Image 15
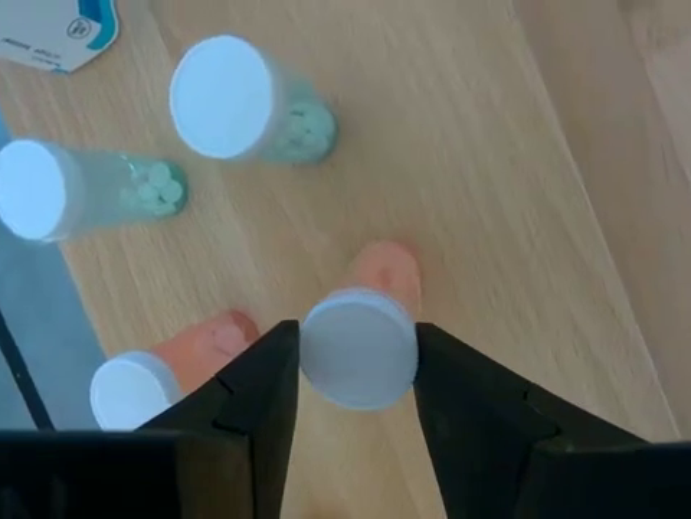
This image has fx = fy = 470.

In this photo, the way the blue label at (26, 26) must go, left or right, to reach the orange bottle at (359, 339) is right.
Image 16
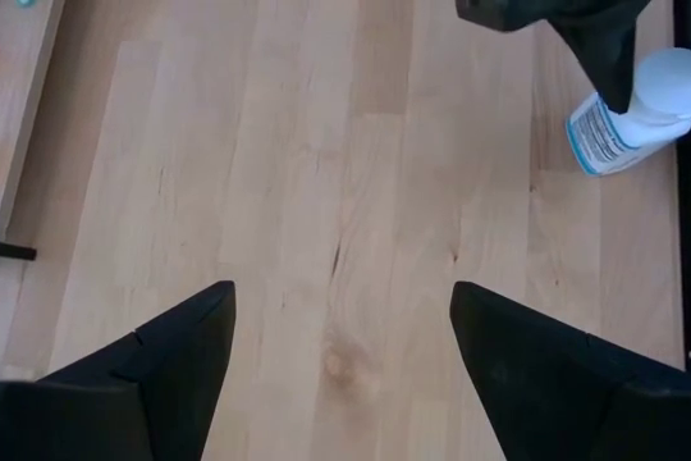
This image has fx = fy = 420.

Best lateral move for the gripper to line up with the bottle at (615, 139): right.
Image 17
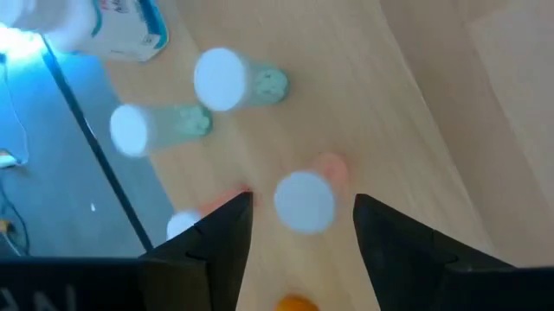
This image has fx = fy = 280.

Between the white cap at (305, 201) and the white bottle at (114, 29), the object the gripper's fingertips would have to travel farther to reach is the white bottle.
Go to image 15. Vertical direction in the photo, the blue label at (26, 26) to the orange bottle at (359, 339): down.
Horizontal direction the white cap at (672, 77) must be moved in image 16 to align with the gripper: left.
